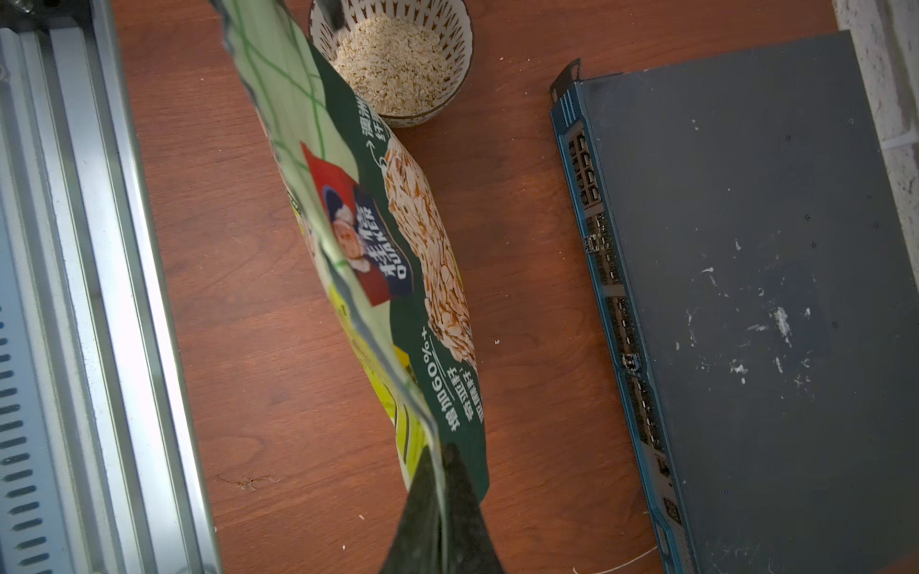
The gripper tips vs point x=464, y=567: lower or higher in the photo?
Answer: higher
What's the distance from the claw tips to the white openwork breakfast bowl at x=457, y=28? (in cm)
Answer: approx. 27.2 cm
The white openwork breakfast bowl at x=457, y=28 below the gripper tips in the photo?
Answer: no
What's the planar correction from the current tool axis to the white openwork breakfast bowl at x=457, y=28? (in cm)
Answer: 0.9 cm to the right and 13.9 cm up
